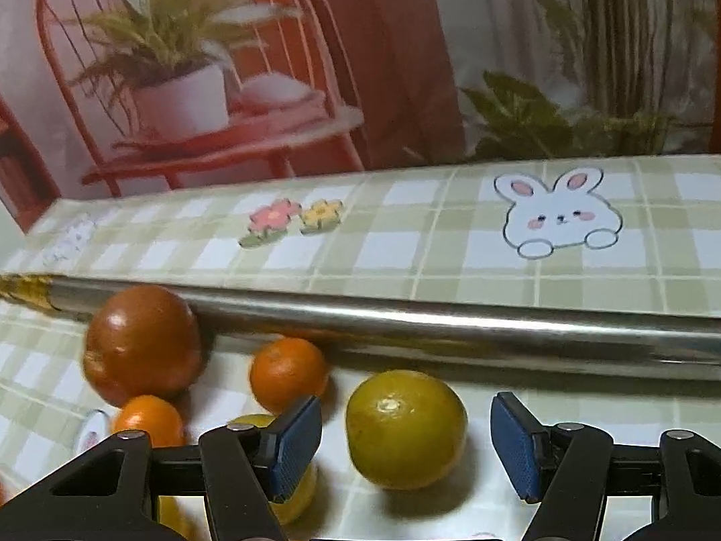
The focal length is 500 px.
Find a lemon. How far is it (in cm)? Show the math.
Pixel: (404, 421)
Opposite edges: (346, 430), (465, 430)
Size in the image = 465 - 346 = 119 px
Real size ≈ 4.4 cm
Distance from the camera = focal length · real size / size in the image = 500 · 4.4 / 119 = 18.5 cm
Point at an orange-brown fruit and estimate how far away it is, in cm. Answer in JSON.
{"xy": [144, 345], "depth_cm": 22.1}
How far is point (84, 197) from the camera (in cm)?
68.3
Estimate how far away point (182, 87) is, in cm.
53.4
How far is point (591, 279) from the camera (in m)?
0.247
